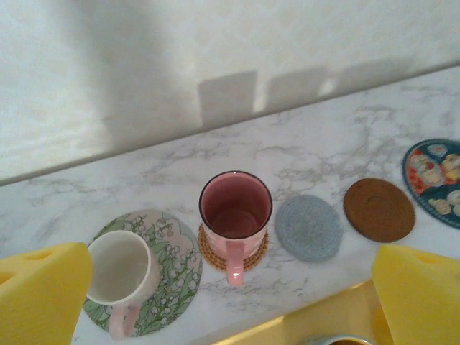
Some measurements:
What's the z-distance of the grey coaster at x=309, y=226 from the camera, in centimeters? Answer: around 43.9 cm
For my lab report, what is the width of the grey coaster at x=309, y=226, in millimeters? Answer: around 106 mm
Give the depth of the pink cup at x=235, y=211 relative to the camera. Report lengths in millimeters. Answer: around 441 mm
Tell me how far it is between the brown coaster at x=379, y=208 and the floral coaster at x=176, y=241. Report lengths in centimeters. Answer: around 32.7 cm
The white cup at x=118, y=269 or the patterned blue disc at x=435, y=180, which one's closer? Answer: the white cup
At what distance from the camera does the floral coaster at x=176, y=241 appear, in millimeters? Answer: around 434 mm
